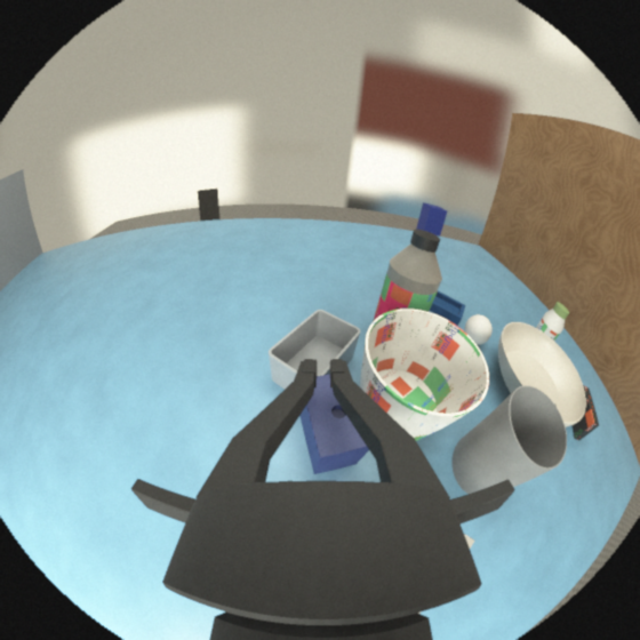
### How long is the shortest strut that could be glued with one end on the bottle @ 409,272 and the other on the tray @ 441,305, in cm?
5.5

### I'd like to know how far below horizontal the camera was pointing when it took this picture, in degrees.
41

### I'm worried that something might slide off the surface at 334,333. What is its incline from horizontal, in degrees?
90

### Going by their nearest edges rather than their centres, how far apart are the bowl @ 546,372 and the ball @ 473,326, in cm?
1.4

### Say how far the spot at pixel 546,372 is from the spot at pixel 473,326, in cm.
17.2

